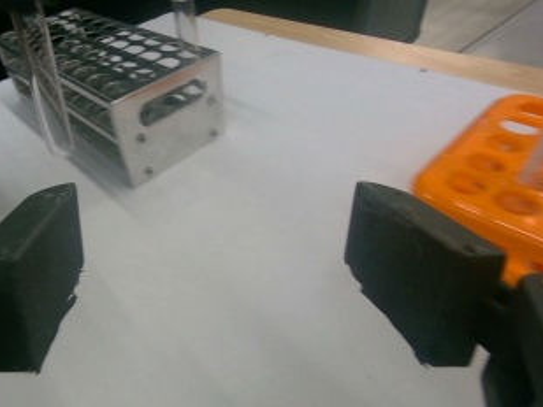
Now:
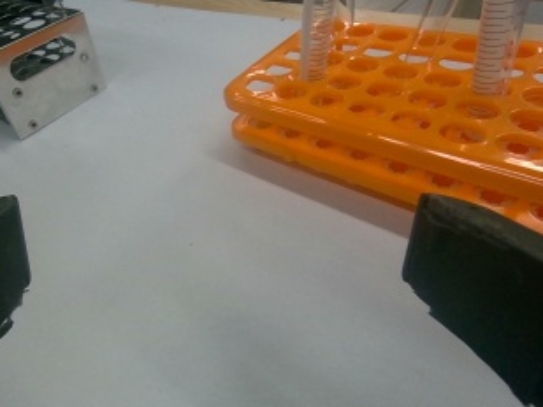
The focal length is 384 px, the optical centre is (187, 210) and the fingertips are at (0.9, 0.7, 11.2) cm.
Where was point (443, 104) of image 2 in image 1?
out of view
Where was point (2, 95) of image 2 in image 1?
[126, 141]
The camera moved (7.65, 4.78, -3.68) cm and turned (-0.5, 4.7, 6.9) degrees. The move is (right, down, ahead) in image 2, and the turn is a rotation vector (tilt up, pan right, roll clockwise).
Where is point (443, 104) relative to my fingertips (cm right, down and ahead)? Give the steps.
Same point in image 1: out of view, so can't triangulate
Depth ~ 19.8 cm
Right of the camera ~ 13.4 cm
Down from the camera ~ -5.5 cm
From the fingertips = (right, down, depth) - fingertips = (13.4, -5.5, 19.8) - (0.9, 0.7, 11.2) = (12.5, -6.2, 8.6) cm
Between the fingers? no
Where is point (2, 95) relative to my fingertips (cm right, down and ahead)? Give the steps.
Same point in image 1: (126, 141)
Lens distortion: small
Corrected for the turn = (126, 141) rotated by (0.5, -4.7, -6.9) degrees = (85, 146)
Parallax in x = 85 - 2 = 83 px
Pixels from centre = 85 - 187 = -102 px
Depth = (focal length * move right - pixels from centre * move ahead) / parallax = (384 * 7.65 - (-102) * (-3.68)) / 83 = (2937.6 - 375.36) / 83 = 2562.24 / 83 = 30.9 cm
Right of the camera ~ -15.0 cm
Down from the camera ~ -9.3 cm
From the fingertips = (right, down, depth) - fingertips = (-15.0, -9.3, 30.9) - (0.9, 0.7, 11.2) = (-15.9, -10.0, 19.7) cm
Between the fingers? no
